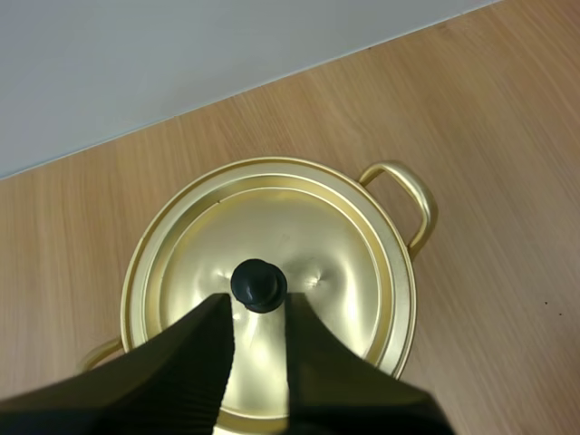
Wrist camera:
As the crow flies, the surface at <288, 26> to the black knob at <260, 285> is 212mm.
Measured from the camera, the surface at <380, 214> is 204mm away.
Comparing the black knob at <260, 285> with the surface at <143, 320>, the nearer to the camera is the black knob at <260, 285>.
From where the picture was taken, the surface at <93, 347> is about 274mm away.
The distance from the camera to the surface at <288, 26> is 279mm.
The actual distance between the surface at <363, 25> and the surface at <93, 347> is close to 346mm.
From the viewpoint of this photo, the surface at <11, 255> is 311mm away.
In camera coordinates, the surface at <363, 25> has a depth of 302mm.
